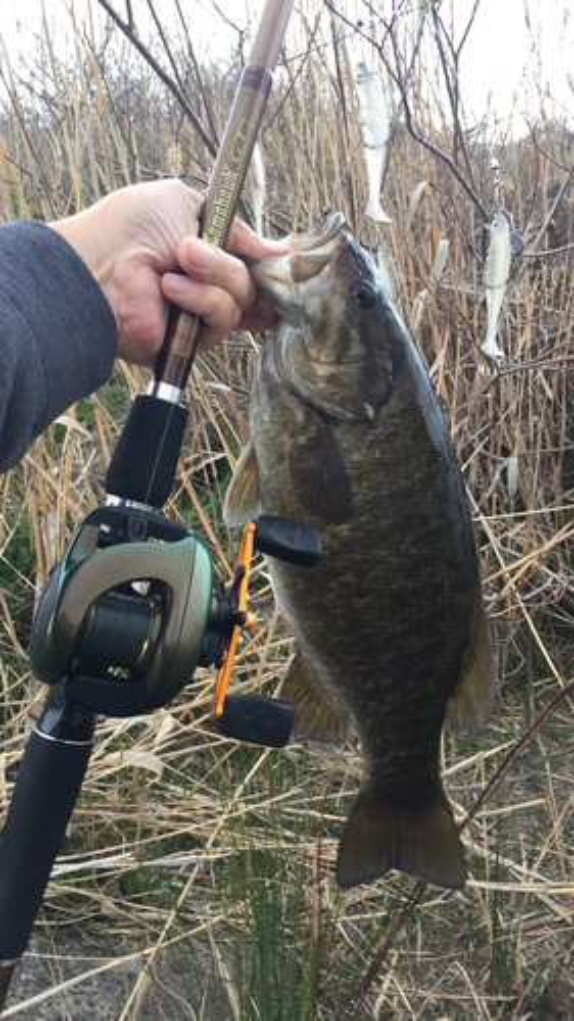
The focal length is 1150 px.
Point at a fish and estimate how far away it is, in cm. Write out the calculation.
Pixel: (370, 558)
Opposite edges: (315, 233), (432, 883)
Apparent size = √((432 − 315)² + (883 − 233)²) = 660 px
Physical size ≈ 30.2 cm
Distance from the camera = focal length × physical size ÷ apparent size = 1150 × 30.2 ÷ 660 = 52.6 cm
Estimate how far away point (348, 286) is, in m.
0.53
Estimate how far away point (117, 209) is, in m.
0.52
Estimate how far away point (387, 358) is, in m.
0.54
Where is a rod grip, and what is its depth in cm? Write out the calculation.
Pixel: (148, 452)
Opposite edges: (133, 499), (164, 401)
Apparent size = √((164 − 133)² + (499 − 401)²) = 103 px
Physical size ≈ 4.3 cm
Distance from the camera = focal length × physical size ÷ apparent size = 1150 × 4.3 ÷ 103 = 48.0 cm
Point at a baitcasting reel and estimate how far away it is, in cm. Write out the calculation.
Pixel: (156, 617)
Opposite edges: (37, 609), (315, 562)
Apparent size = √((315 − 37)² + (609 − 562)²) = 282 px
Physical size ≈ 10.3 cm
Distance from the camera = focal length × physical size ÷ apparent size = 1150 × 10.3 ÷ 282 = 42.0 cm
